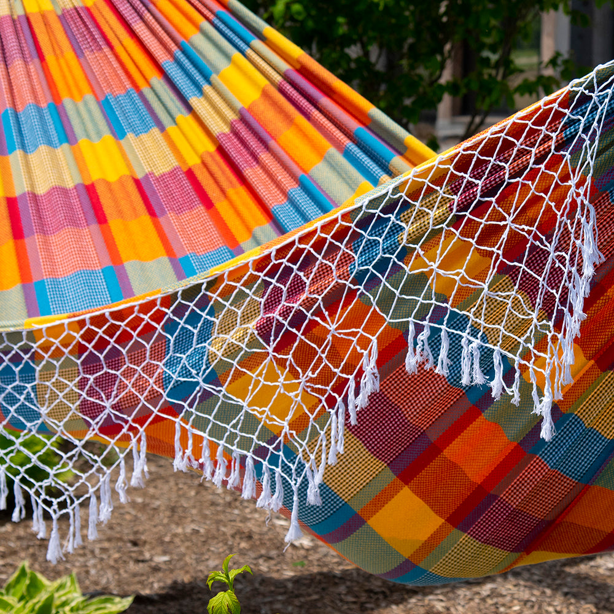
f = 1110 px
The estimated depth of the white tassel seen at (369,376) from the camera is 5 ft.
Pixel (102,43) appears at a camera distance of 6 ft.
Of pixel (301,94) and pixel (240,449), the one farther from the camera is pixel (301,94).
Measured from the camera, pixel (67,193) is 6 ft away.
